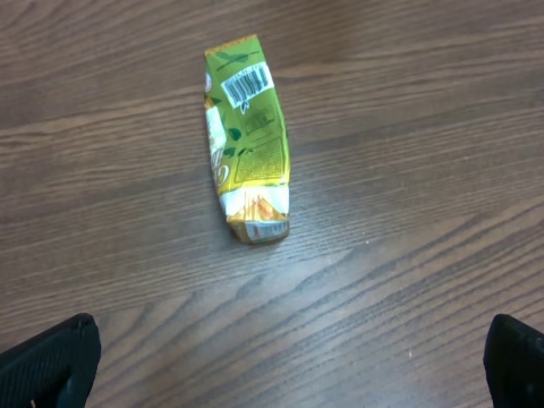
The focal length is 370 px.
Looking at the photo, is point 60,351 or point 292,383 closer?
point 60,351

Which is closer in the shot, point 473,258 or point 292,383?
point 292,383

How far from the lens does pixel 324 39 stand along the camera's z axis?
12.77 inches

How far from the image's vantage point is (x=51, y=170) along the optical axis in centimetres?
28.7

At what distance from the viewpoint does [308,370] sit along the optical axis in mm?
248

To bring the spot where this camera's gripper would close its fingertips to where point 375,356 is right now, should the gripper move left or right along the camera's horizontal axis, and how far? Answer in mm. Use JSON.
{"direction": "right", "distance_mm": 69}

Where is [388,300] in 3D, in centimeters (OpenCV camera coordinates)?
(8.4, 7.0, 26.1)

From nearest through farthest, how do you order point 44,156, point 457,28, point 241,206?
point 241,206 < point 44,156 < point 457,28

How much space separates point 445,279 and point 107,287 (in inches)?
9.63

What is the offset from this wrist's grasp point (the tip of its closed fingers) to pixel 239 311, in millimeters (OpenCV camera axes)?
(-25, 41, 163)

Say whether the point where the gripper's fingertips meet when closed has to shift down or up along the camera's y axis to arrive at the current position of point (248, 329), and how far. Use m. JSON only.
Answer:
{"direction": "down", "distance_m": 0.053}

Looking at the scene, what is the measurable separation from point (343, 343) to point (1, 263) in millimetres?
249

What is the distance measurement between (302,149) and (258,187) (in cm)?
8.4

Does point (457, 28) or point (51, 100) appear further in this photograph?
point (457, 28)

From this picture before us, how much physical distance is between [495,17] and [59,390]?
421 mm

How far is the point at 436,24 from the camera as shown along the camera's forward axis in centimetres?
33.1

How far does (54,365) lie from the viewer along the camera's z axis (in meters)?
0.074

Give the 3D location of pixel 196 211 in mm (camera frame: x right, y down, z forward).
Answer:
(-56, 5, 279)

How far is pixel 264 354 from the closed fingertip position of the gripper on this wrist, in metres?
0.170

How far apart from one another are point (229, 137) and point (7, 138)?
0.610 feet

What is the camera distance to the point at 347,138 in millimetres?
297

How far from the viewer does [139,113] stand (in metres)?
0.301

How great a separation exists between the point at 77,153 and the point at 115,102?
2.01 inches

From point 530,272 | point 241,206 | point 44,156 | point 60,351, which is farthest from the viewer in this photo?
point 44,156

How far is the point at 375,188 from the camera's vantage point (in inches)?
11.23

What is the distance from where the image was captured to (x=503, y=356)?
77 millimetres

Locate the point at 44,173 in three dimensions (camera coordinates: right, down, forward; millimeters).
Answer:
(-173, -23, 286)
